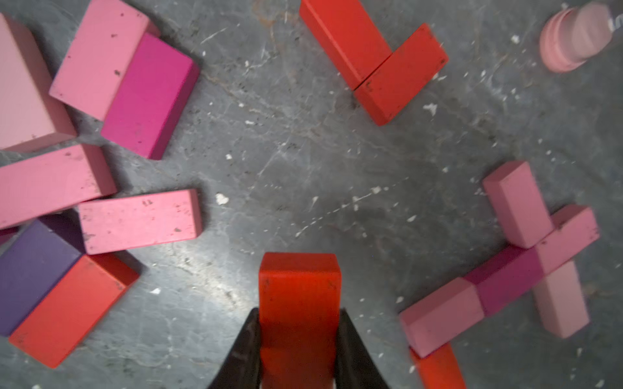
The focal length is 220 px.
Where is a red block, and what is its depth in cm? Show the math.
Pixel: (386, 92)
Edges: (367, 110), (437, 42)
Apparent span = sqrt((437 - 367)^2 + (110 - 42)^2) = 98 px
Real span: about 6.4 cm
Depth = focal length * real span / apparent span = 220 * 6.4 / 98 = 14.4 cm
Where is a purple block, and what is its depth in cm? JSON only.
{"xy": [46, 250], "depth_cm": 11.8}
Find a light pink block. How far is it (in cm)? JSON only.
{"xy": [135, 222], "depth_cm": 12.4}
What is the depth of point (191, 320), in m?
0.148
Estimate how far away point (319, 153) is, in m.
0.156
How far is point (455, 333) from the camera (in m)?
0.166
